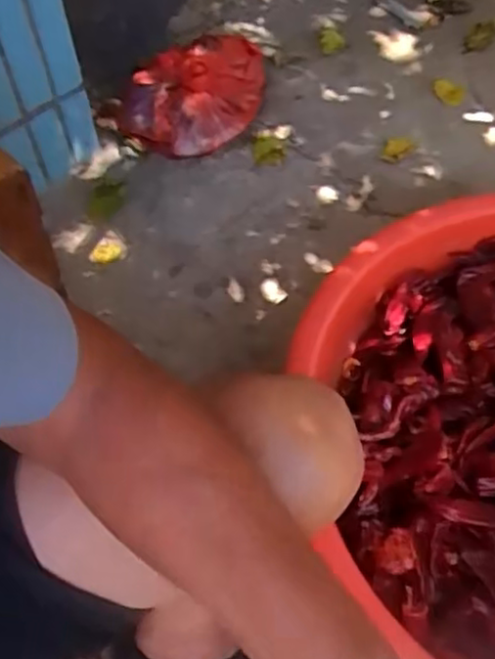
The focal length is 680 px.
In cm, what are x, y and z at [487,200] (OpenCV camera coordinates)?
(28.7, -15.4, 80.4)

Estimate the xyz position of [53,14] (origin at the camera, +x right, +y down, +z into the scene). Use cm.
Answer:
(-27.5, -44.6, 93.5)

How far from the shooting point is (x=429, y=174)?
3.523 ft

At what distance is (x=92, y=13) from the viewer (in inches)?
45.48

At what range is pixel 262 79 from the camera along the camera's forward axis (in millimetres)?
1178

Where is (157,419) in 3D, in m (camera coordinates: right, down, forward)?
(-0.043, 0.042, 0.327)

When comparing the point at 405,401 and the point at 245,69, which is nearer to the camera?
the point at 405,401

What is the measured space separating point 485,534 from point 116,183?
0.78 meters

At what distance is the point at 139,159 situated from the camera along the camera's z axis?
3.769 feet

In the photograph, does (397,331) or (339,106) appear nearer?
(397,331)

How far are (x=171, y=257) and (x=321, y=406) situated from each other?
69.8cm

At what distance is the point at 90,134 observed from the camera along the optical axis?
3.641 feet

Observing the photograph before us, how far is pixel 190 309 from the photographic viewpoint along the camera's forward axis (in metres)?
1.00

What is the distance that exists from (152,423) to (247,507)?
60 mm

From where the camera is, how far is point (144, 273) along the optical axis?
3.410ft

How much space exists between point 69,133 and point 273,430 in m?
0.85

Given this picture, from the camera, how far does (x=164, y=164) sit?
1141 mm

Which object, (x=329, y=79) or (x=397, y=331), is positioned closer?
(x=397, y=331)

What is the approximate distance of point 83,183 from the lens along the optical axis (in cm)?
112.8

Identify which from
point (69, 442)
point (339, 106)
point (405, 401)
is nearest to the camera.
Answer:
point (69, 442)

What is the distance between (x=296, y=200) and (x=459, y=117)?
0.33 metres

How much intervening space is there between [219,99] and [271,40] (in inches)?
9.37

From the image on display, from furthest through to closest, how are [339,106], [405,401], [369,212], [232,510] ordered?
[339,106] > [369,212] > [405,401] > [232,510]
